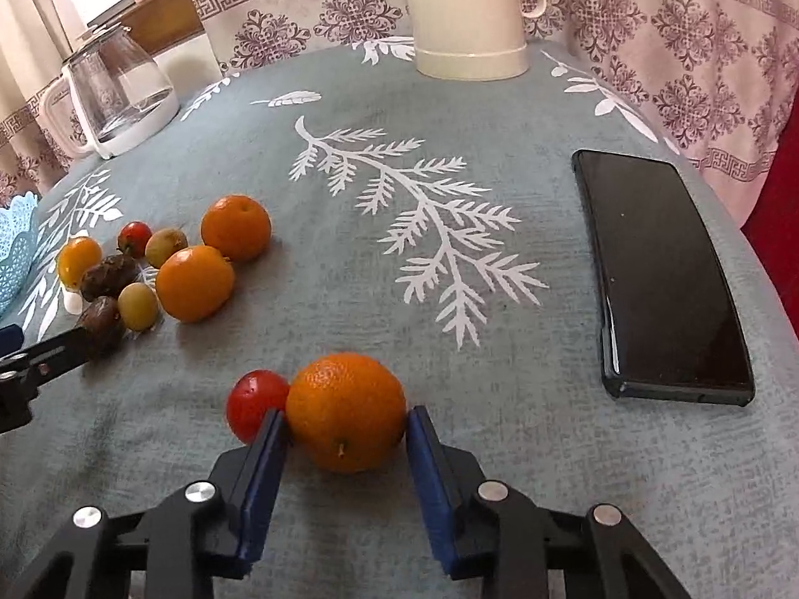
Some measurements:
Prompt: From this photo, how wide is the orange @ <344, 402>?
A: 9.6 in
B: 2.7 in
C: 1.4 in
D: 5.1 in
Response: C: 1.4 in

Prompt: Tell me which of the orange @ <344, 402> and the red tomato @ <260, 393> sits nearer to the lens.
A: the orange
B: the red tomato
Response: A: the orange

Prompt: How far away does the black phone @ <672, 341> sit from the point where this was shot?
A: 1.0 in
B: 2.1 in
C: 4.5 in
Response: C: 4.5 in

